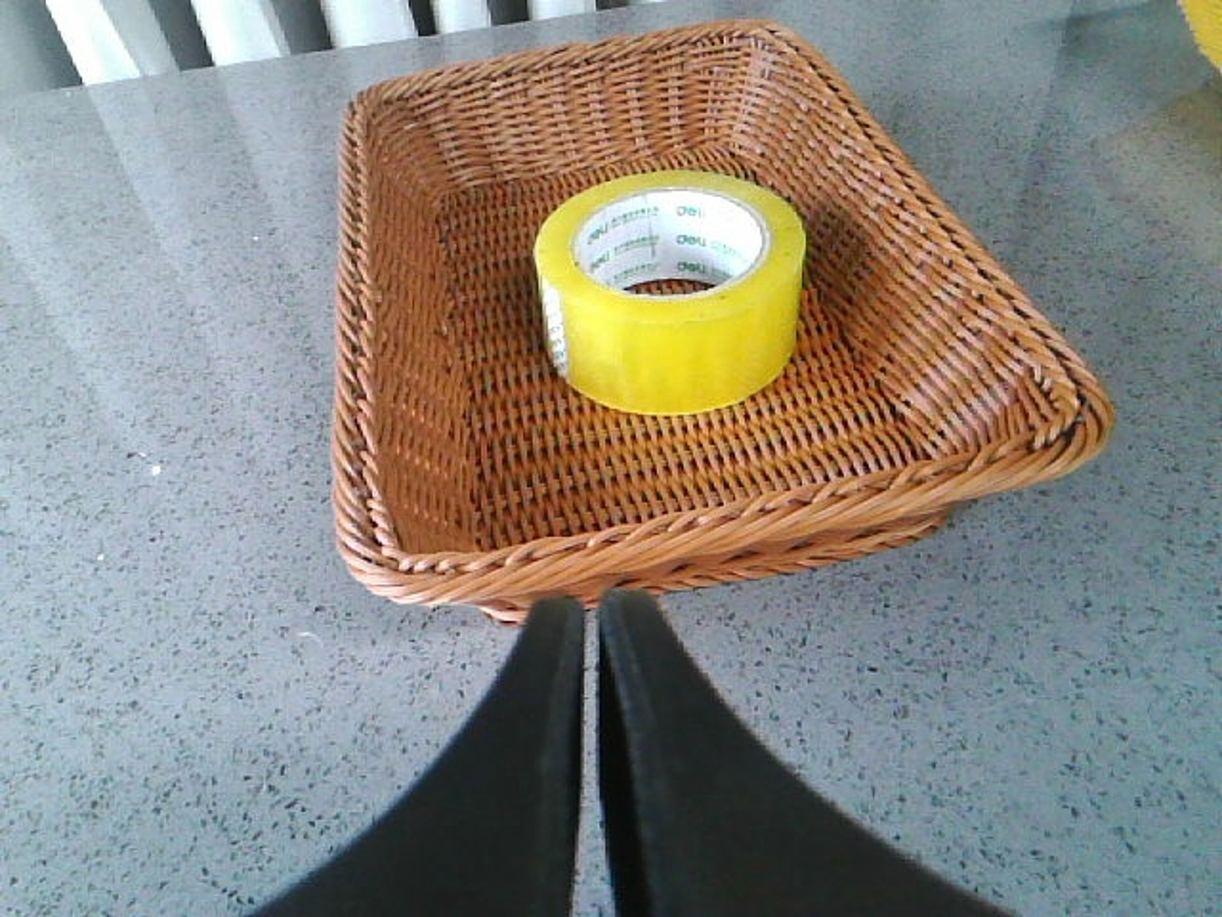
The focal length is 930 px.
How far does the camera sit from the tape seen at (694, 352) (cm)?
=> In this image, the depth of the tape seen at (694, 352) is roughly 35.1 centimetres.
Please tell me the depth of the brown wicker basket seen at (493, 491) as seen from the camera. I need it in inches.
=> In this image, the depth of the brown wicker basket seen at (493, 491) is roughly 13.9 inches.
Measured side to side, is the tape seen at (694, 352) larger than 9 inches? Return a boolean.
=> false
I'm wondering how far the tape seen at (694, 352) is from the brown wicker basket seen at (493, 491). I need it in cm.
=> A string stretched from the brown wicker basket seen at (493, 491) to the tape seen at (694, 352) would measure 9.2 centimetres.
